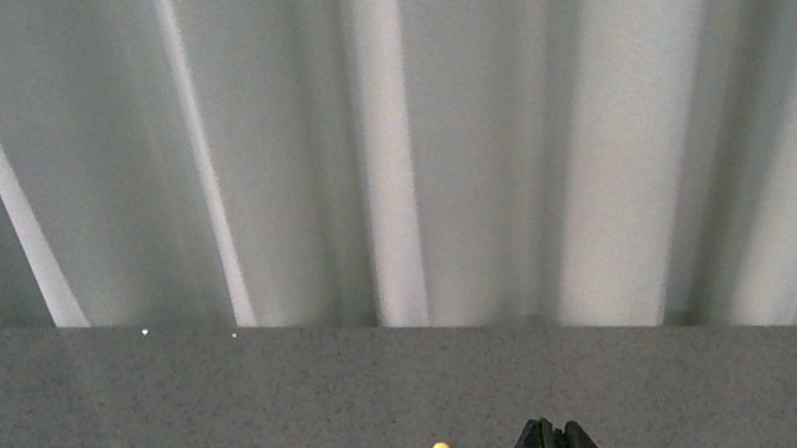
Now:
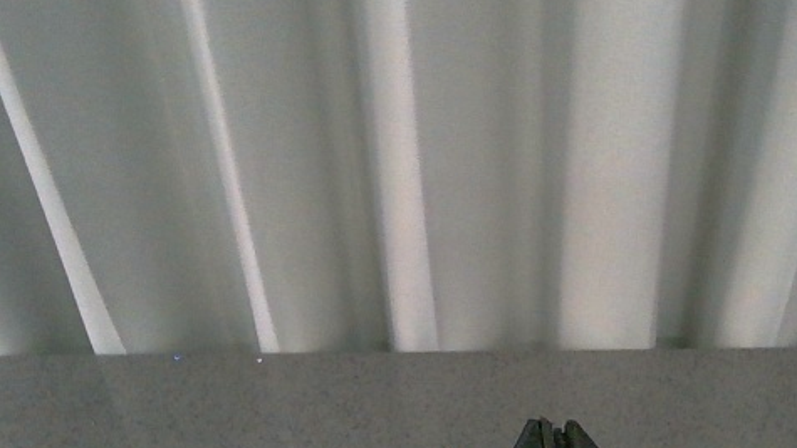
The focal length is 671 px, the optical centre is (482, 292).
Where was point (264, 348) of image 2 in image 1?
[240, 321]
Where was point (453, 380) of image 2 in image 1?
[445, 359]
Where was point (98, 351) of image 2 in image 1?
[58, 324]
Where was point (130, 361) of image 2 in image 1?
[93, 335]
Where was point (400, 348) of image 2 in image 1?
[387, 322]
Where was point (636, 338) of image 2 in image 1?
[643, 314]
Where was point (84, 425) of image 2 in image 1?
[40, 406]
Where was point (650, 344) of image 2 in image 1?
[658, 322]
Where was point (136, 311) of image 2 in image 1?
[100, 281]
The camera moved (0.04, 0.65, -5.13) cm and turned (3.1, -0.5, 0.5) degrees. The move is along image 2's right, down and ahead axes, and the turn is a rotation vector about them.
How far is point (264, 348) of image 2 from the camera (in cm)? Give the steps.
Match in image 1: (240, 321)
Lens distortion: small
Corrected for the turn = (240, 321) rotated by (-3.1, 0.5, -0.5) degrees = (246, 359)
Shift in x = 246 − 264 = -18 px
Pixels from centre = 246 − 482 = -236 px
Depth = (focal length × move right − pixels from centre × move ahead) / shift = (671 × 0.04 − (-236) × (-5.13)) / (-18) = (26.84 − 1210.68) / (-18) = -1183.84 / (-18) = 65.8 cm
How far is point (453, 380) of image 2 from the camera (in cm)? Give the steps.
Match in image 1: (445, 359)
Lens distortion: small
Corrected for the turn = (445, 359) rotated by (-3.1, 0.5, -0.5) degrees = (451, 396)
Shift in y = 396 − 380 = 16 px
Pixels from centre = 396 − 292 = 104 px
Depth = (focal length × move down − pixels from centre × move ahead) / shift = (671 × 0.65 − 104 × (-5.13)) / 16 = (436.15 − (-533.52)) / 16 = 969.67 / 16 = 60.6 cm
